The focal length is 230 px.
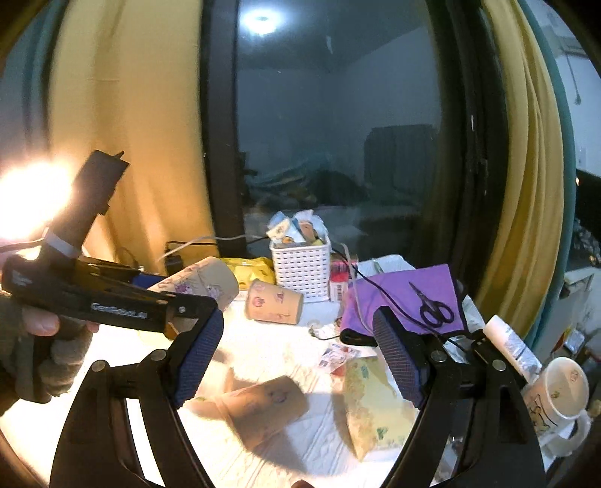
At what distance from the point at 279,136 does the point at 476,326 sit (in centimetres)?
53.6

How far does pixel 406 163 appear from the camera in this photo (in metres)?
0.687

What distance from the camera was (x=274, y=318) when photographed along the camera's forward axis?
35.3 cm

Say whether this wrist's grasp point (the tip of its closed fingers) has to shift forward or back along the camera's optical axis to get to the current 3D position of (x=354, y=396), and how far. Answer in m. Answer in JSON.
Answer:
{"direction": "forward", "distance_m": 0.070}

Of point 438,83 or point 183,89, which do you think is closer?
point 183,89

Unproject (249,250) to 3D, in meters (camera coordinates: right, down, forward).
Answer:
(-0.108, 0.010, 0.524)

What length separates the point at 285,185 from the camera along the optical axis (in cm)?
54.0

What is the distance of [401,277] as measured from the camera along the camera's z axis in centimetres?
39.5

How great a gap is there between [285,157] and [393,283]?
14.15 inches

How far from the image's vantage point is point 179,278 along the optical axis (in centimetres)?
18.6

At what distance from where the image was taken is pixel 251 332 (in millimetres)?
358

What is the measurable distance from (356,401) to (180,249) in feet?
1.307

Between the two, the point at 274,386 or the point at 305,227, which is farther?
the point at 305,227

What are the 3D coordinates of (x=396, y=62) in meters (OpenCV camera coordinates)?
(0.338, -0.621, 0.539)

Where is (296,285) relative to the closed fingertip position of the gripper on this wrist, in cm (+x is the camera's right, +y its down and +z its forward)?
(-0.1, 3.4, 28.2)

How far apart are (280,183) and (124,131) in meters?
0.370

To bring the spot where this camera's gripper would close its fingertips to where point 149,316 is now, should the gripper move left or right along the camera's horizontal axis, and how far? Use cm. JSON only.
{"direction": "left", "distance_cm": 8.8}

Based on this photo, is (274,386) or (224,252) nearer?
(274,386)

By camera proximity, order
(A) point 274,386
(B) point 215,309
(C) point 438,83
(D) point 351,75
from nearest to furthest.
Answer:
(B) point 215,309 < (A) point 274,386 < (D) point 351,75 < (C) point 438,83

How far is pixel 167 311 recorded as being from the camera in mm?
125

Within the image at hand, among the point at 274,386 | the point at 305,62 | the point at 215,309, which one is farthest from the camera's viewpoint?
the point at 305,62

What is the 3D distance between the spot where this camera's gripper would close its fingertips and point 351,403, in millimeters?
152

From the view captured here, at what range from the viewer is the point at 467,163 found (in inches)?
24.90

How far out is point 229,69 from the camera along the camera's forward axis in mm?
367

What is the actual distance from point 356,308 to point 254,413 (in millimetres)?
237

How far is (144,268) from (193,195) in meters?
0.199

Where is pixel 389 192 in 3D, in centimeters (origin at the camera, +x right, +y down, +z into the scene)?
(30.2, -17.4, 69.6)
